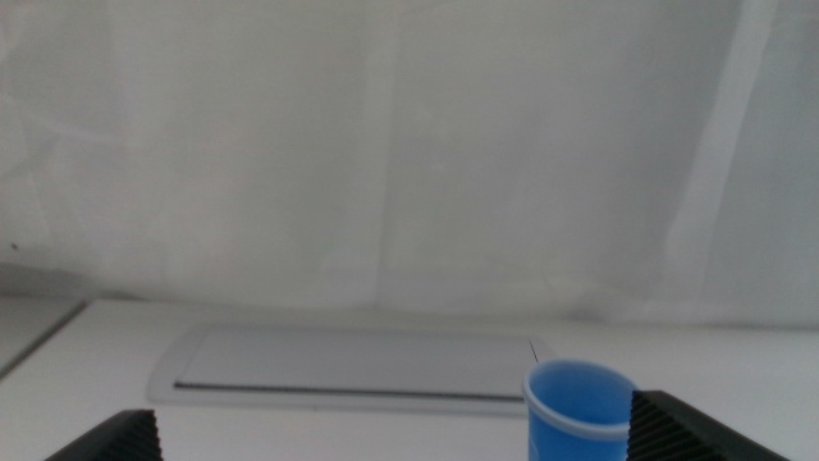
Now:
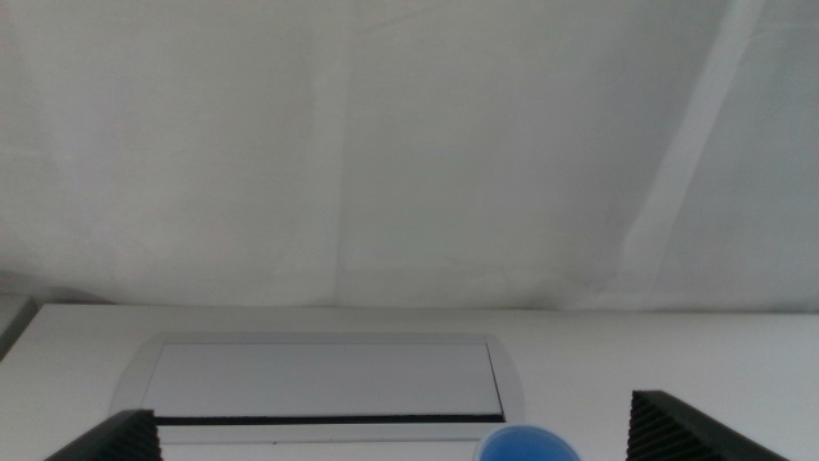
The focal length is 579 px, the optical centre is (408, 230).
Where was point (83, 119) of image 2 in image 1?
[157, 106]
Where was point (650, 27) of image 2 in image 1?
[673, 18]
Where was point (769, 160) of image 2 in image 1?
[804, 158]
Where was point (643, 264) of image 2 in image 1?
[688, 270]
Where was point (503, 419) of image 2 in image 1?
hidden
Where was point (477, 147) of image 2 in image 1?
[516, 136]
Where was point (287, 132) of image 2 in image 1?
[338, 118]
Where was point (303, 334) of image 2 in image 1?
[344, 328]
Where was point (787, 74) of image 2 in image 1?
[809, 67]
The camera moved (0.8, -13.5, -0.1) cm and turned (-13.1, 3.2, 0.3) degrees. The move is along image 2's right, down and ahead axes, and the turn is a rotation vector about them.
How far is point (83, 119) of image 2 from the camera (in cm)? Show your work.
In image 1: (157, 106)
Lens distortion: small
Corrected for the turn = (157, 106) rotated by (13.1, -3.2, -0.3) degrees = (94, -47)
Disparity in y = -47 - 119 = -166 px
Pixels from centre = -47 - 230 = -277 px
Depth = (focal length · move down - pixels from centre · move ahead) / disparity = (579 · (-13.5) - (-277) · (-0.1)) / (-166) = (-7816.5 - 27.7) / (-166) = -7844.2 / (-166) = 47.3 cm
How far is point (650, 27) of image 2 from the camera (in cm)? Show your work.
In image 1: (673, 18)
Lens distortion: small
Corrected for the turn = (673, 18) rotated by (13.1, -3.2, -0.3) degrees = (662, -142)
Disparity in y = -142 - 27 = -169 px
Pixels from centre = -142 - 230 = -372 px
Depth = (focal length · move down - pixels from centre · move ahead) / disparity = (579 · (-13.5) - (-372) · (-0.1)) / (-169) = (-7816.5 - 37.2) / (-169) = -7853.7 / (-169) = 46.5 cm
